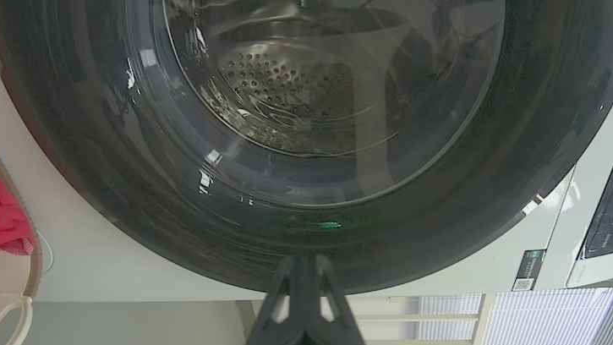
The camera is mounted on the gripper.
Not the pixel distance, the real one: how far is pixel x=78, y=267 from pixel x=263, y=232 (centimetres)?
roughly 22.1 centimetres

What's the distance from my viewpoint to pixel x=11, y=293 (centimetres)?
roughly 44.3 centimetres

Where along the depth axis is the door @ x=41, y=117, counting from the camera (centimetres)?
roughly 36.1 centimetres

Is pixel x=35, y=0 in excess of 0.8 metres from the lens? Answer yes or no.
no

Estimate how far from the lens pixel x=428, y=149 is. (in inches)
roughly 15.7 inches

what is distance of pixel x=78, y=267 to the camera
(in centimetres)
roughly 45.9 centimetres

